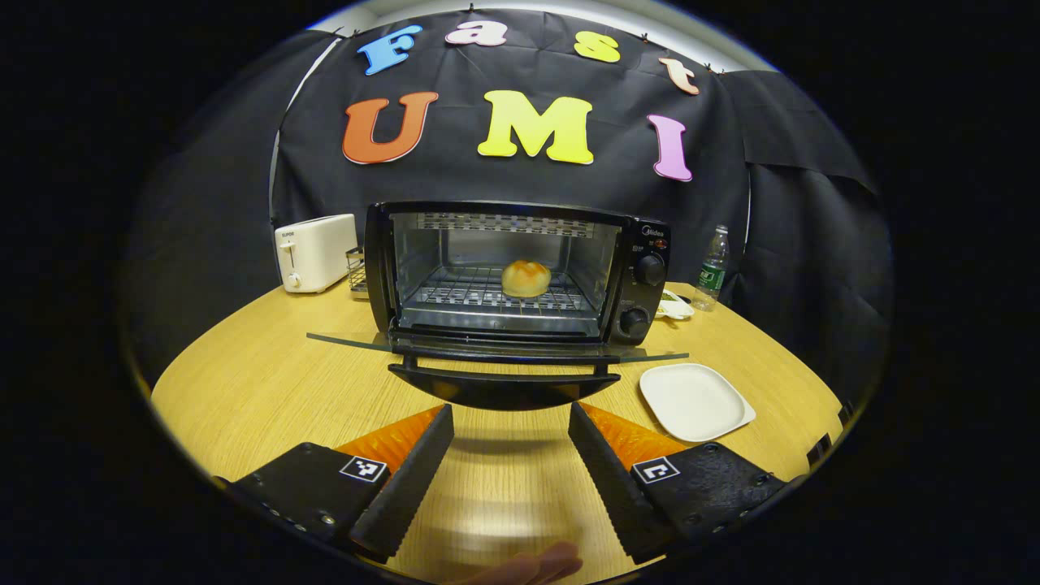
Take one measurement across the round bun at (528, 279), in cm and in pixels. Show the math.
Actual span ≈ 6.5 cm
Opposite edges: (501, 279), (550, 279)
Apparent span = 550 − 501 = 49 px
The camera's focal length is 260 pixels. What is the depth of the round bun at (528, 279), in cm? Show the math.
Depth = focal length × actual span ÷ apparent span = 260 × 6.5 ÷ 49 = 34.5 cm
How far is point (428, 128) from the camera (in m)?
0.56
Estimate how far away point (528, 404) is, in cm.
13.1
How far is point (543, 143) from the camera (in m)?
0.61
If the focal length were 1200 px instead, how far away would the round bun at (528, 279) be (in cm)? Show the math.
Depth = focal length × actual span ÷ apparent span = 1200 × 6.5 ÷ 49 = 159.2 cm
